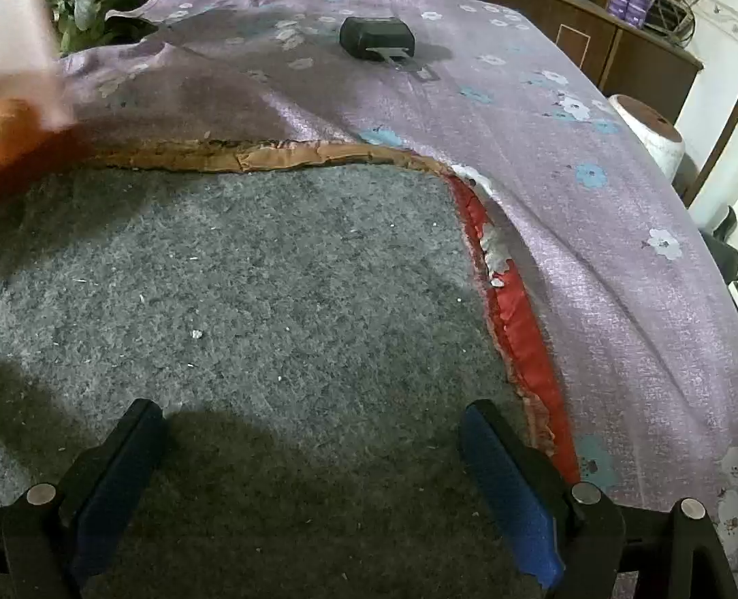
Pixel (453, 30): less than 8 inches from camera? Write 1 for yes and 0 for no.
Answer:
0
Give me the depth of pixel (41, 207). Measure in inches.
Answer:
5.9 inches.
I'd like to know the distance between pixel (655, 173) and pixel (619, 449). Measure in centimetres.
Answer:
20.7 centimetres.
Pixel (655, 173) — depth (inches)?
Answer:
9.1 inches.
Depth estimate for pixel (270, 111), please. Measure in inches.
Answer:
7.9 inches.
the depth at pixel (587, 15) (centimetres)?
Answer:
93.7 centimetres.
